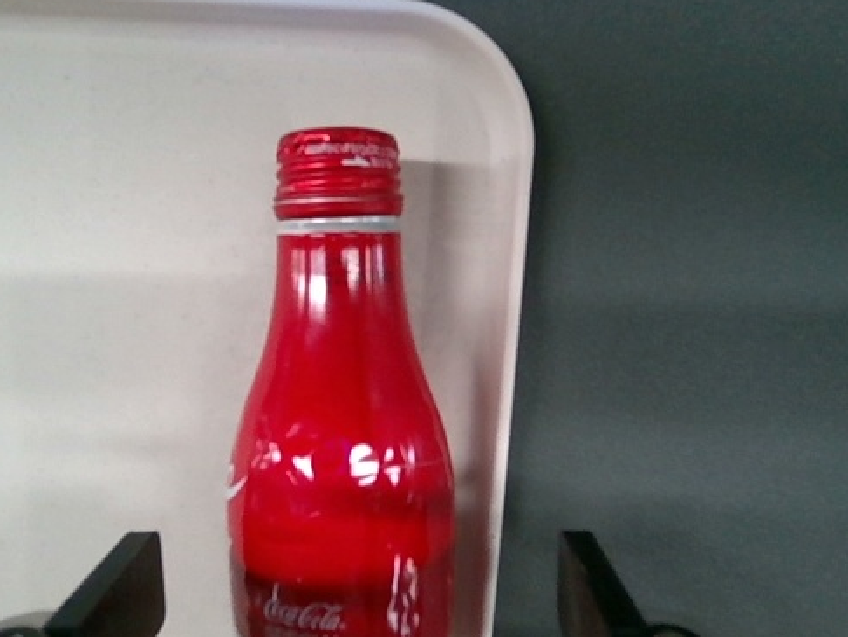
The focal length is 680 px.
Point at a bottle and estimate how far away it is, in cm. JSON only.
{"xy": [342, 470], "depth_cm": 13.6}
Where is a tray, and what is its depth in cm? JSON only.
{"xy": [51, 226], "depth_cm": 18.1}
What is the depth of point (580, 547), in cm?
12.9
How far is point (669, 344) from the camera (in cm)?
17.9
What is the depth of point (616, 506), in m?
0.183
